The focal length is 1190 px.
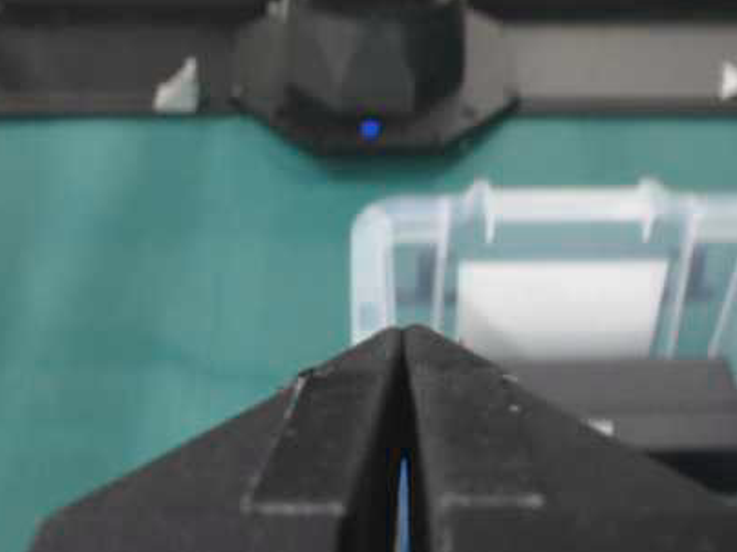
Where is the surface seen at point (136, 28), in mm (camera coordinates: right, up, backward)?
(-182, 195, -949)

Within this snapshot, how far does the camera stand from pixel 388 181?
794 millimetres

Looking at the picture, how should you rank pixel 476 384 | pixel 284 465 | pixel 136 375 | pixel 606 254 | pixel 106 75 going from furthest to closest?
pixel 106 75, pixel 136 375, pixel 606 254, pixel 476 384, pixel 284 465

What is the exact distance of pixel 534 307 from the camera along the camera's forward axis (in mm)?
576

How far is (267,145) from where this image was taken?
2.708ft

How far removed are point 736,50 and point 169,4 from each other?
0.445 meters

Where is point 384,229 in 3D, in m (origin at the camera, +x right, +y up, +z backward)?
(0.008, 0.021, -0.543)

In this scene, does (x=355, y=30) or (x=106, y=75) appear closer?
(x=355, y=30)

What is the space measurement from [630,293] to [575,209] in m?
0.057

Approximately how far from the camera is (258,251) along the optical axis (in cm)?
74.1

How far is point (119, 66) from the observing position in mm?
908

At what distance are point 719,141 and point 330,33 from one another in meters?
0.282

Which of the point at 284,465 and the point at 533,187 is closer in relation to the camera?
the point at 284,465

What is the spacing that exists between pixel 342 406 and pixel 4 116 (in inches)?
31.23

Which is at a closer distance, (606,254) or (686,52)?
(606,254)

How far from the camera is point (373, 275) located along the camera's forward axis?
52.5 cm

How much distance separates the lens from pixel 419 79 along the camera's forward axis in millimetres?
801

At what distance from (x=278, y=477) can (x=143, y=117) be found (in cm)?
78.2

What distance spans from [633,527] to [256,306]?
62.1cm

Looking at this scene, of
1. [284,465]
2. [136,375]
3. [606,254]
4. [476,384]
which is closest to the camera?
[284,465]

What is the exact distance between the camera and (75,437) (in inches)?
24.87

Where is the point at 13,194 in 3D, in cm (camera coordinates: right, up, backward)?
(-23.3, 5.3, -79.2)

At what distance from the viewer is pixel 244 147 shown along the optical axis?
82.5cm
